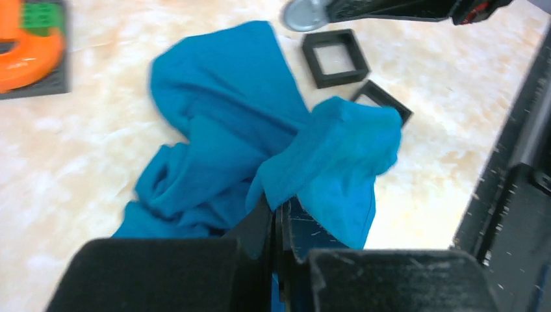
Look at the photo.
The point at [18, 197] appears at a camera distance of 25.7cm.
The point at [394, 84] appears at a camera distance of 37.5cm.
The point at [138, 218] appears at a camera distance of 24.5cm.
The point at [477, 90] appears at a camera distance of 39.5cm.
